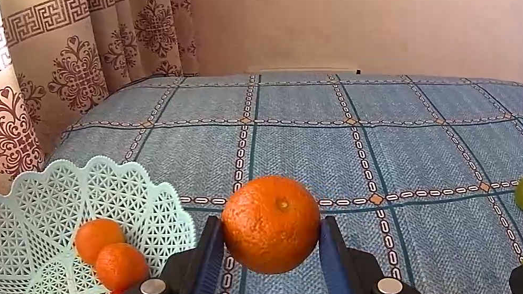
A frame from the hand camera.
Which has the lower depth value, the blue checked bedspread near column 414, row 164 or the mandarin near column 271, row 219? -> The mandarin is in front.
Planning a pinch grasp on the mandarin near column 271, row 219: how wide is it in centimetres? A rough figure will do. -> I'd put it at 4cm.
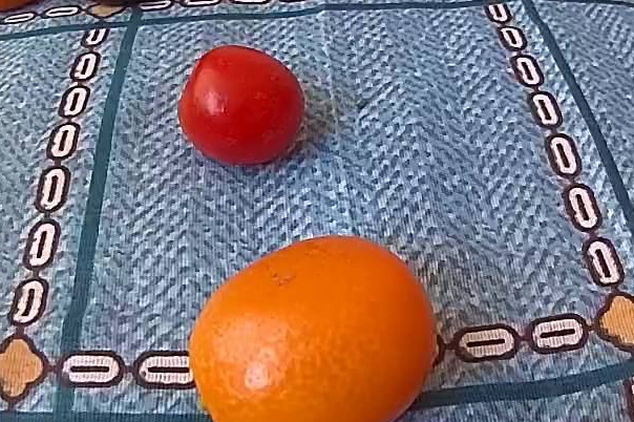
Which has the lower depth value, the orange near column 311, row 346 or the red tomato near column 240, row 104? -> The orange is in front.
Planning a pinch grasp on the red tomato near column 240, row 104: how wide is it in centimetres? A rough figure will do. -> I'd put it at 3cm.
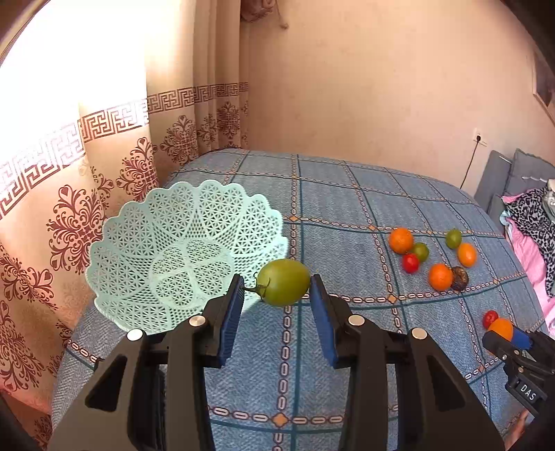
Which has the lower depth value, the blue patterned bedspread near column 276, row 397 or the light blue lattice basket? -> The blue patterned bedspread is in front.
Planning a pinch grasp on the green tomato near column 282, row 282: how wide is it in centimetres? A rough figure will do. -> I'd put it at 3cm.
